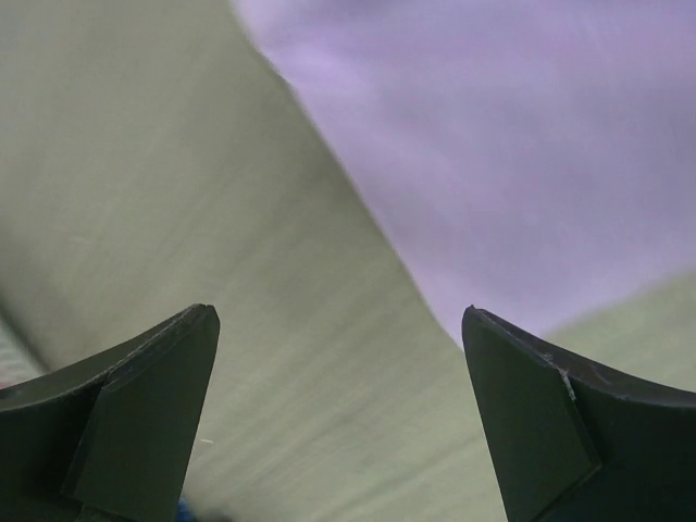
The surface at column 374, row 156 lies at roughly 198 mm from the camera.
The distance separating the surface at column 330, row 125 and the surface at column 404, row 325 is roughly 105 mm.
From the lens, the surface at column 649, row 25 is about 151 mm away.
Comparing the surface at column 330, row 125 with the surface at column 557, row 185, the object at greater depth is the surface at column 330, row 125.
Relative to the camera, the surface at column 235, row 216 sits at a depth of 235 mm.
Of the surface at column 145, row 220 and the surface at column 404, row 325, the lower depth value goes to the surface at column 404, row 325.
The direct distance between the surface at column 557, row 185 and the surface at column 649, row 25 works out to 62 mm.
